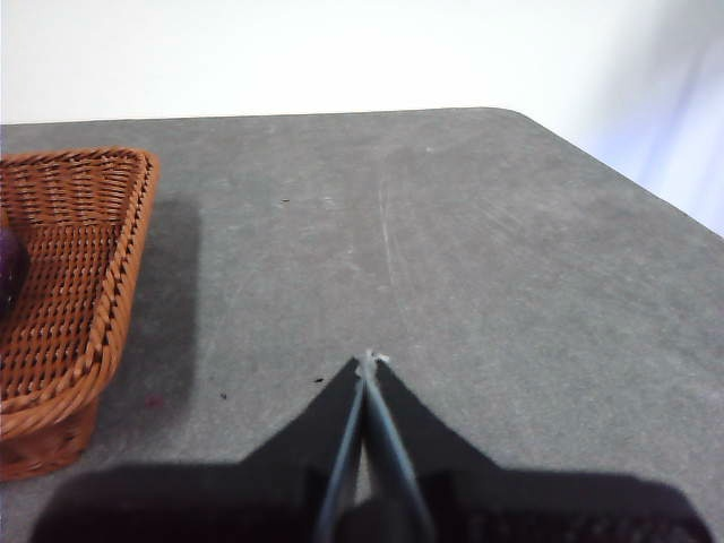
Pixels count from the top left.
Operator: Tell me whether the surface at (x=60, y=367) is closer to the camera than the surface at (x=79, y=143).
Robot: Yes.
Operator: How far back from the lens is the surface at (x=682, y=46)?
Robot: Roughly 788 millimetres.
Operator: Give me the depth of the surface at (x=126, y=373).
Robot: Roughly 298 millimetres.
Operator: distance the surface at (x=54, y=284) and the surface at (x=154, y=111)
Robot: Roughly 413 millimetres.
Operator: The surface at (x=182, y=83): more than 500 millimetres from the lens or not?
Robot: Yes.
